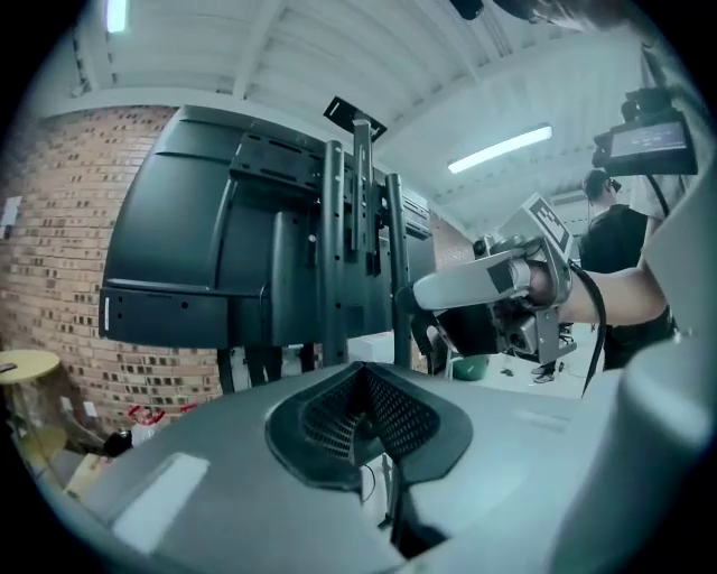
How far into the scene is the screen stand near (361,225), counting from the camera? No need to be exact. 42 centimeters
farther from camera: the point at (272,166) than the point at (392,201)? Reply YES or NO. NO
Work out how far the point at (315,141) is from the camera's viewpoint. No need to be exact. 48 centimeters
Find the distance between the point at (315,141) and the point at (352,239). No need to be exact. 42 centimeters
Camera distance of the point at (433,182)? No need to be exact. 235 centimeters
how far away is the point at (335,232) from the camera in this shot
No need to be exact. 32 centimeters
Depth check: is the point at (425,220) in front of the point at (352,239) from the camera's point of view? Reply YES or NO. NO
